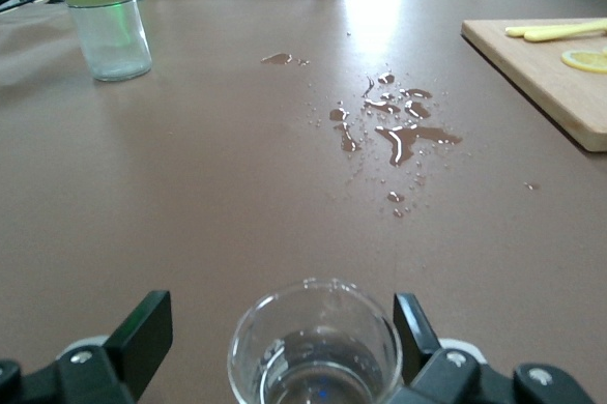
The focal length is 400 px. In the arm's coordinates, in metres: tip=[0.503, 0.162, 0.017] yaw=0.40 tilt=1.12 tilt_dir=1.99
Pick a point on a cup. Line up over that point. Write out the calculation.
Cup: pixel (315, 351)
Going straight down, the gripper lands at: (286, 303)
Error right in the picture ≈ 0.011 m
Error up in the picture ≈ -0.015 m
Picture right, in the arm's axes = (cos(yaw), sin(yaw)) = (cos(0.40), sin(0.40)) = (0.921, 0.389)
Picture up, in the arm's axes = (-sin(yaw), cos(yaw)) = (-0.389, 0.921)
Move = error right × picture right + error up × picture up = 0.011 × (0.921, 0.389) + (-0.015) × (-0.389, 0.921) = (0.016, -0.010) m
Goal = tip + move = (0.503, 0.162) + (0.016, -0.010) = (0.519, 0.152) m
Distance to move = √(0.016² + (-0.010)²) = 0.019 m
Lined up before the move (within 0.02 m)? 0.019 < 0.02, so yes
